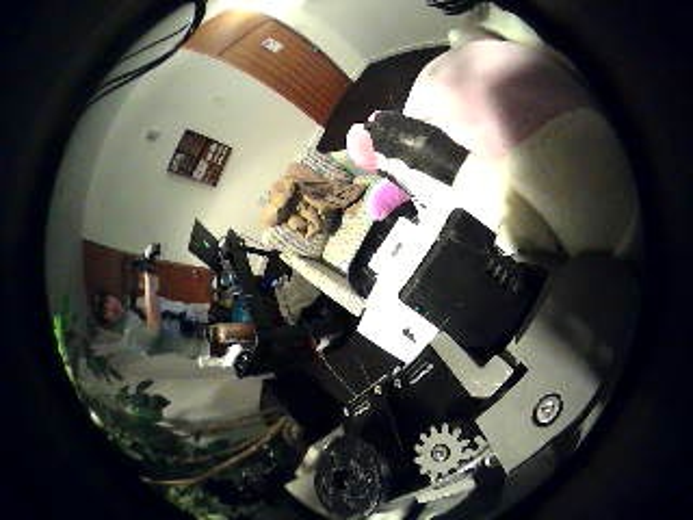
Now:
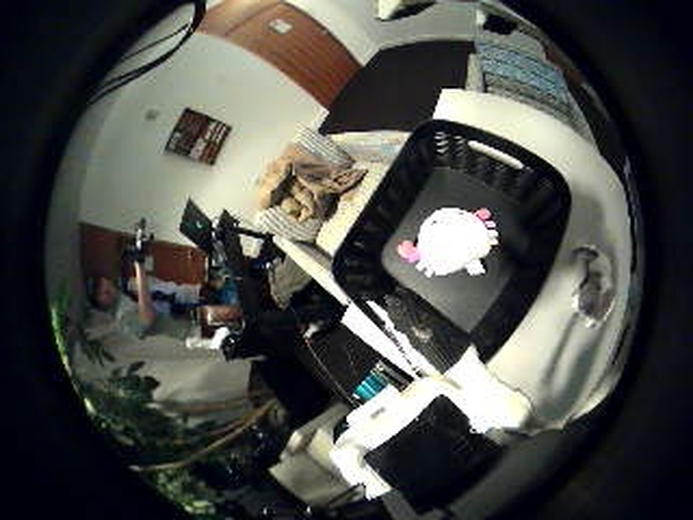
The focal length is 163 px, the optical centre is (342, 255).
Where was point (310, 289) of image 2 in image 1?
[319, 303]
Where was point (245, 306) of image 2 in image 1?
[259, 322]
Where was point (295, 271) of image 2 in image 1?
[303, 287]
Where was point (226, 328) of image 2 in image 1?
[239, 345]
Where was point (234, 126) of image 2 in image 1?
[235, 147]
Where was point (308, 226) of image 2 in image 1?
[315, 241]
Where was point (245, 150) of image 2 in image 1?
[247, 170]
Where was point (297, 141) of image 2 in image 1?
[300, 161]
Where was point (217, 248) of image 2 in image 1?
[225, 266]
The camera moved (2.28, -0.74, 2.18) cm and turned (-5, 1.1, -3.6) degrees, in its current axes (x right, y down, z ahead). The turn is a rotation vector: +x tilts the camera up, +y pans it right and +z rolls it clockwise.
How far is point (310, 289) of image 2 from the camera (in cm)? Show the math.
In image 1: (319, 303)
Lens distortion: small
With the camera's turn undone = (319, 303) rotated by (5, -1.1, 3.6) degrees = (314, 286)
Disparity in x = 314 - 310 = 4 px, too small to triangulate
Depth ≈ 119.9 cm
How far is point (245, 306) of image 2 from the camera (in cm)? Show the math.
In image 1: (259, 322)
Lens distortion: too large to triangulate
Depth ≈ 63.2 cm
